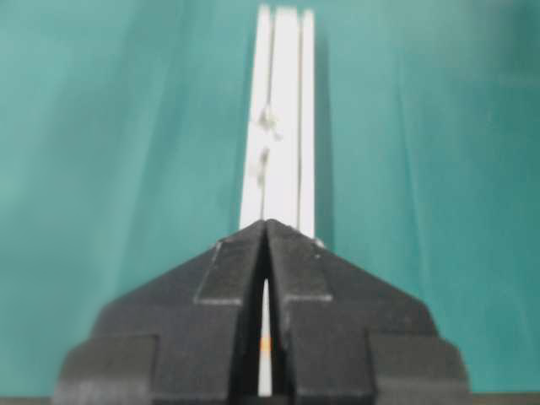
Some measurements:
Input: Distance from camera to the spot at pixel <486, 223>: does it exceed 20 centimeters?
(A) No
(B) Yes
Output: (B)
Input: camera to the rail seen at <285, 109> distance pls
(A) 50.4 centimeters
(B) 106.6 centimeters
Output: (A)
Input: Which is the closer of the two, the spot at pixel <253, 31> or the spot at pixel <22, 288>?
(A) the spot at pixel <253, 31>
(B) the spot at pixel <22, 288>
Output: (B)
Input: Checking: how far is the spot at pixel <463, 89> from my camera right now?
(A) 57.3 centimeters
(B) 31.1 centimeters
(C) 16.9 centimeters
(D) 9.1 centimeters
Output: (A)
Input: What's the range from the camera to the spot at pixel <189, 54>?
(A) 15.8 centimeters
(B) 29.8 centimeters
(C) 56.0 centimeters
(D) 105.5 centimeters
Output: (C)
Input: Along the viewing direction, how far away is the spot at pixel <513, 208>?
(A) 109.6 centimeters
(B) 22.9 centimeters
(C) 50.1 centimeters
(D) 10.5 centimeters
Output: (C)
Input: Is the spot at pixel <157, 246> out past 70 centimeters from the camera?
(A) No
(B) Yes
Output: (A)
